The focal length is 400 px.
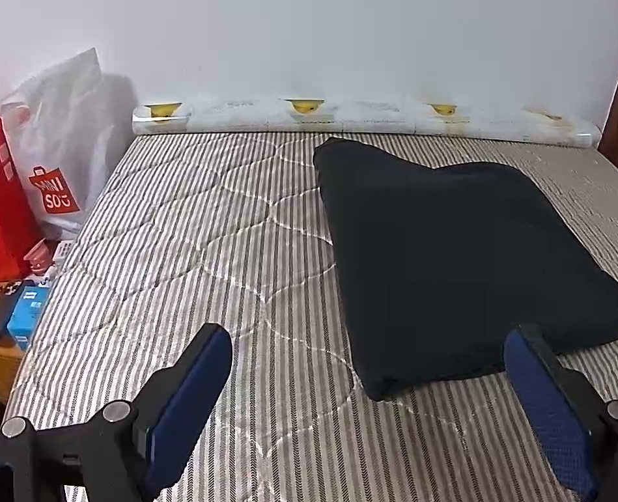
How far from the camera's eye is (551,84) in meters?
0.624

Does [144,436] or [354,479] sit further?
[354,479]

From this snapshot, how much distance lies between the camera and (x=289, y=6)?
0.547m

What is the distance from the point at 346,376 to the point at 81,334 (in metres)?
0.253

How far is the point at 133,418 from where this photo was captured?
76 mm

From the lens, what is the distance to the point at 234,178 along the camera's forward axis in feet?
1.740

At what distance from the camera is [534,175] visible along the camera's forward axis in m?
0.554

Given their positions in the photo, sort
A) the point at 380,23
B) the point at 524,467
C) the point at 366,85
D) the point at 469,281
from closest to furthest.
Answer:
the point at 524,467 → the point at 469,281 → the point at 380,23 → the point at 366,85

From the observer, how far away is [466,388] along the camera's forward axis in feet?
0.968

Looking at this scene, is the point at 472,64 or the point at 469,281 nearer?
the point at 469,281

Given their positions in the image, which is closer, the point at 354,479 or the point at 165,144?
the point at 354,479

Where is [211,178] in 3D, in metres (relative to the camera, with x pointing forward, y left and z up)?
(0.529, 0.133, 0.096)

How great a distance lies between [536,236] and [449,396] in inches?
7.29

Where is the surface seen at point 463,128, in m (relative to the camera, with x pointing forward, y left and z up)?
(0.621, -0.260, 0.207)

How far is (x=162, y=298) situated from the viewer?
37.9cm

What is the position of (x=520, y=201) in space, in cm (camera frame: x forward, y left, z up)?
(39.5, -23.1, 5.2)

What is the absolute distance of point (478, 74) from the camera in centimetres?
61.7

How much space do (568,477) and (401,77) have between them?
670 mm

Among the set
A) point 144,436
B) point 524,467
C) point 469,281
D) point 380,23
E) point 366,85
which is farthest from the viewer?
point 366,85

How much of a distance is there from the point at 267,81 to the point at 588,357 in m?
0.604

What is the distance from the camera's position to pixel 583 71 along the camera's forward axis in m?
0.600

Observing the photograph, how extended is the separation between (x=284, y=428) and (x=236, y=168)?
1.226 ft

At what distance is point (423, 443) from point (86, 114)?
25.17 inches
